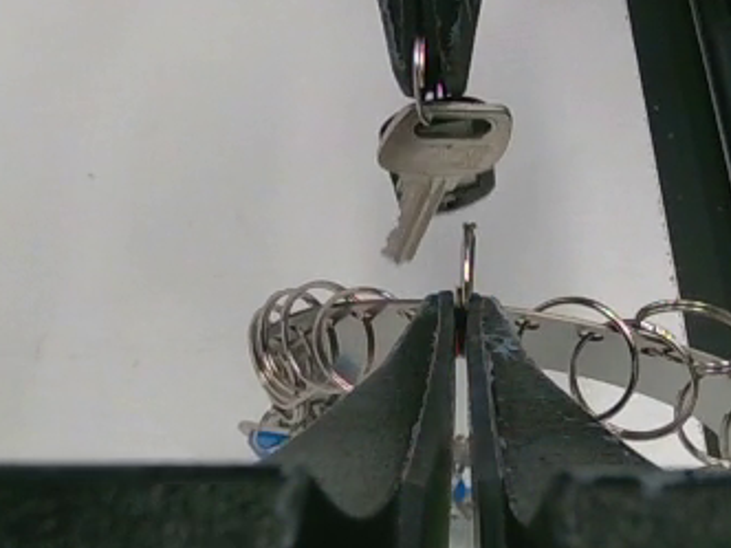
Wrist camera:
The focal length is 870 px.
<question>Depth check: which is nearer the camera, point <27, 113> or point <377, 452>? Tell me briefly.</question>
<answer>Looks like point <377, 452>.</answer>
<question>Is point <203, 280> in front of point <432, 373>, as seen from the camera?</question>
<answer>no</answer>
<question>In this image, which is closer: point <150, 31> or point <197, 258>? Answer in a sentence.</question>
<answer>Point <197, 258> is in front.</answer>
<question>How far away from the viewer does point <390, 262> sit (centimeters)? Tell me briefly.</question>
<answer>Close to 37.1 cm.</answer>
